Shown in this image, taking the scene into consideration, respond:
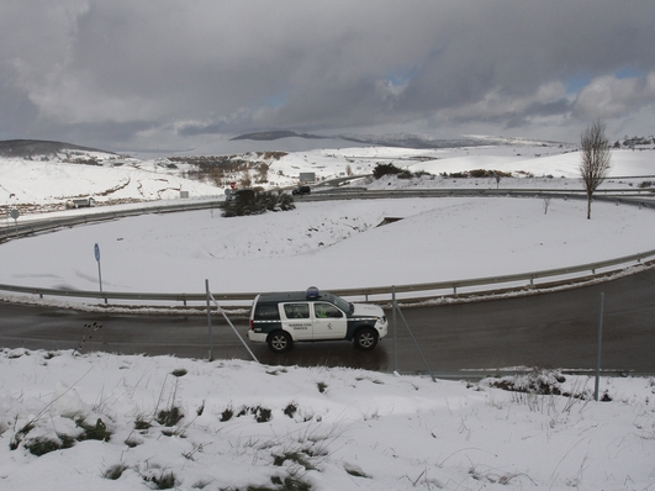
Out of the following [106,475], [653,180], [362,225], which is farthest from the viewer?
[653,180]

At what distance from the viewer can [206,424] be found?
6.53m

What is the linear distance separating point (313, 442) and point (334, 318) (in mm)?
6909

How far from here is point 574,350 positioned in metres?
12.5

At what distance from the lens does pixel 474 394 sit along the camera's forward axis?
27.7 feet

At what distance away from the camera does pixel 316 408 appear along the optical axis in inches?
291

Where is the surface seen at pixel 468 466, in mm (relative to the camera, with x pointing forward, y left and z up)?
(5698, -1693, -2671)

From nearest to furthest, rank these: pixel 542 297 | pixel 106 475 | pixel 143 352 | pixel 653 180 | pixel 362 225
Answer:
1. pixel 106 475
2. pixel 143 352
3. pixel 542 297
4. pixel 362 225
5. pixel 653 180

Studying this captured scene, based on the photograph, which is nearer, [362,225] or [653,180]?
[362,225]

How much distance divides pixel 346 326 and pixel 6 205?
83.5m

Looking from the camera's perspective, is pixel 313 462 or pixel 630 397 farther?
pixel 630 397

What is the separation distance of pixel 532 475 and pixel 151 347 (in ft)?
37.3

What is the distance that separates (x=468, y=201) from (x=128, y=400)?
45039mm

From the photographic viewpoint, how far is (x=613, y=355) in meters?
12.1

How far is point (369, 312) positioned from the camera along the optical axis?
13159 millimetres

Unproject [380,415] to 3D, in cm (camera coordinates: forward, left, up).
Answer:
(756, -85, -273)

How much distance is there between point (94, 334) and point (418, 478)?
13402 millimetres

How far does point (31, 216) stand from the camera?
189 ft

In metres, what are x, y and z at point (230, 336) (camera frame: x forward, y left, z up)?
(14.76, 3.09, -2.88)

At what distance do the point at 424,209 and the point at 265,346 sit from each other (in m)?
36.7

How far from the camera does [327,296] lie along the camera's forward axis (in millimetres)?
13537

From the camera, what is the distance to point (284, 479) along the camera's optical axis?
4524mm

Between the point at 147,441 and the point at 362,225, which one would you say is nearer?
the point at 147,441
